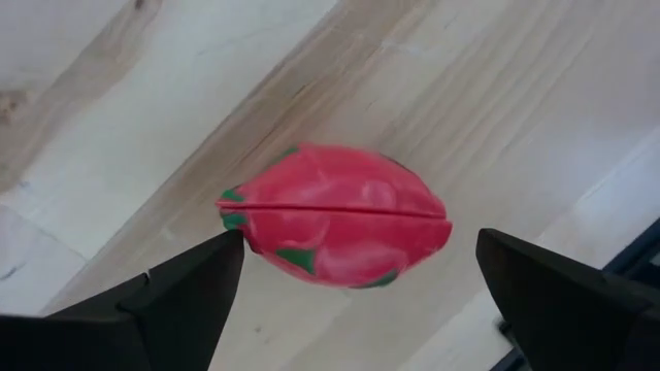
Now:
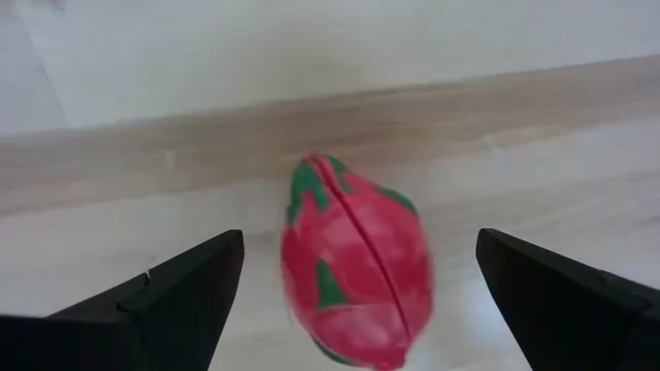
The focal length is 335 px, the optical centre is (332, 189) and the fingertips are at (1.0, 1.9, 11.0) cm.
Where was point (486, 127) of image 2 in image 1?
[376, 36]
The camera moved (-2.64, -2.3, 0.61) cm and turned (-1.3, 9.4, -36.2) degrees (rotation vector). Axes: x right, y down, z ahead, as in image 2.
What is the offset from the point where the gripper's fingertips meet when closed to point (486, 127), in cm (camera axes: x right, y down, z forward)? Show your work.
Match in image 1: (376, 36)
Lens distortion: small
With the camera's turn undone = (376, 36) rotated by (1.3, -9.4, 36.2) degrees = (407, 70)
Shift in x = 407 - 486 = -79 px
Pixels from centre = 407 - 332 = 75 px
Depth = (focal length × move right - pixels from centre × move ahead) / shift = (335 × (-2.64) - 75 × 0.61) / (-79) = (-884.4 - 45.75) / (-79) = -930.15 / (-79) = 11.8 cm
Right of the camera = (x - centre x) × depth / focal length = (486 - 332) × 11.8 / 335 = 5.4 cm
Down from the camera = (y - centre y) × depth / focal length = (127 - 189) × 11.8 / 335 = -2.2 cm
From the fingertips = (right, down, depth) - fingertips = (5.4, -2.2, 11.8) - (1.0, 1.9, 11.0) = (4.4, -4.1, 0.8) cm
Between the fingers? no
